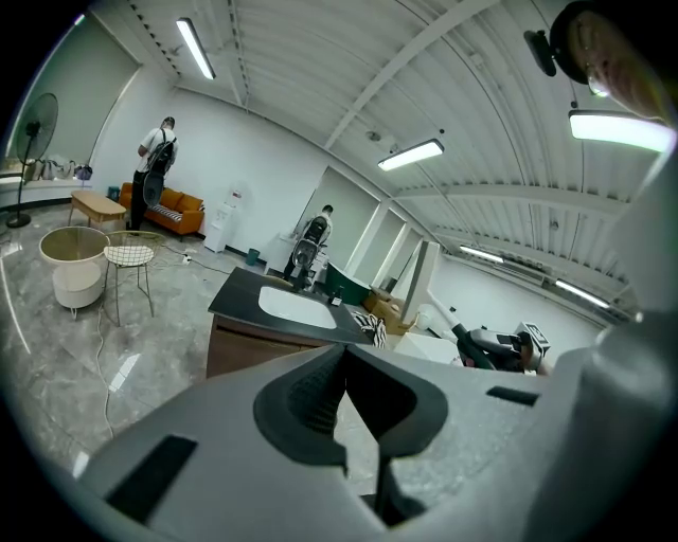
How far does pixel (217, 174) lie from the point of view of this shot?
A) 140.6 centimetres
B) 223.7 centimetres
B)

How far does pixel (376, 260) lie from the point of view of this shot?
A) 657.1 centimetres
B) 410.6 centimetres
B)

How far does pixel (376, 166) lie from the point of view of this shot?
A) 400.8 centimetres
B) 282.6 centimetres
B)

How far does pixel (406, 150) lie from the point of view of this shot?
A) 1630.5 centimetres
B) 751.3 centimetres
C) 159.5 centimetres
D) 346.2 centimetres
C)

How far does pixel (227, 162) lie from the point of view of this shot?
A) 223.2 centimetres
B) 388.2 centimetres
A)

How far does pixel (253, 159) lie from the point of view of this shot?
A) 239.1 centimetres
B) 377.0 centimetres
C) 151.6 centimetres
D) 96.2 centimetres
A)

